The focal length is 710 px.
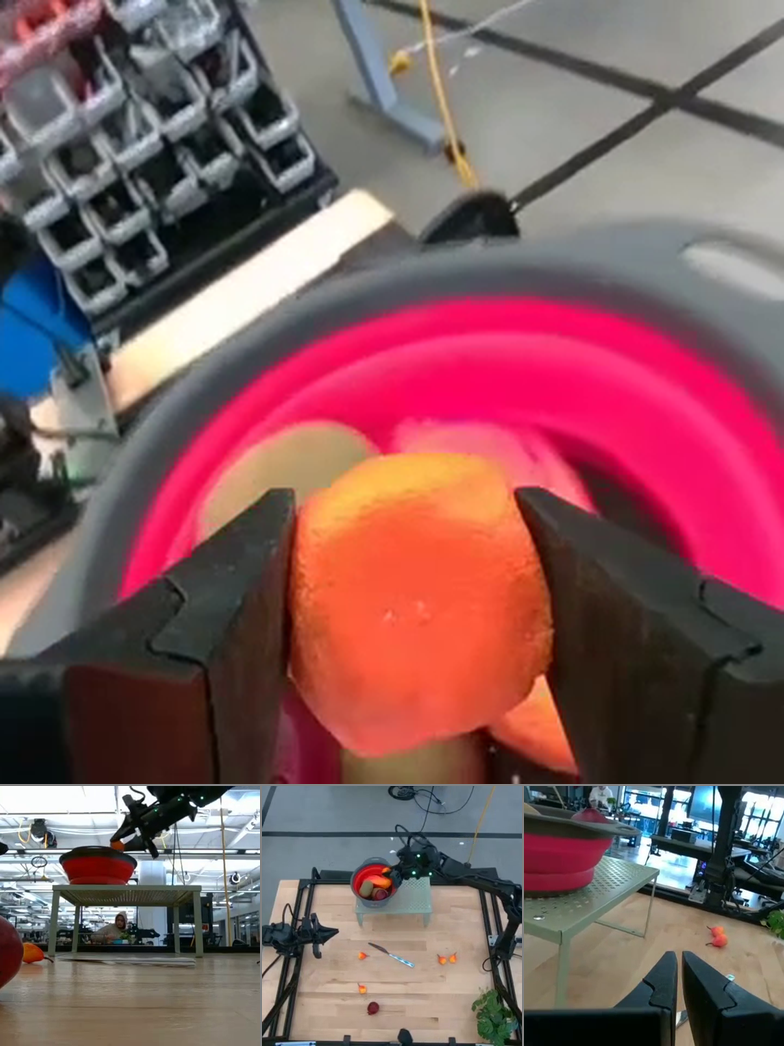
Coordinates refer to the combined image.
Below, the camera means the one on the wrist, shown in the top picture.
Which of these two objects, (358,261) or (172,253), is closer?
(358,261)

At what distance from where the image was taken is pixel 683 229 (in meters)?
0.198

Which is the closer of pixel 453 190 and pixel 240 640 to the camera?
pixel 240 640

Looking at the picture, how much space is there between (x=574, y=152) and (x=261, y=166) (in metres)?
0.924

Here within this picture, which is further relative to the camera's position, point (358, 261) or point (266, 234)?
point (266, 234)

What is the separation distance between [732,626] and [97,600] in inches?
6.91

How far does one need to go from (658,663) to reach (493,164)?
2.214 meters

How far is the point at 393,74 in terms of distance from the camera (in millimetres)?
2727

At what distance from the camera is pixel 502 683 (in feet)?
0.292

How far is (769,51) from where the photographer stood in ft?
6.702

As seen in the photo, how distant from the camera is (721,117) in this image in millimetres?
1938

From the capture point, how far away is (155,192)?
208.1 centimetres

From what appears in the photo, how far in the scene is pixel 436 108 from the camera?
8.090 ft

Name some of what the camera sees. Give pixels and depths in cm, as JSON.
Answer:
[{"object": "orange fruit", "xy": [413, 600], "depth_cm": 8.8}]

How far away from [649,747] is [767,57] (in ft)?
7.890

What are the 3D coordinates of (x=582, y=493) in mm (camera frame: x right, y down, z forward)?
(52, 28, 198)

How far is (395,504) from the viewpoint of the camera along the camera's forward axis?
0.298ft

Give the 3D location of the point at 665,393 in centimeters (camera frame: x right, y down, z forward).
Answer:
(7.4, 0.0, 19.6)
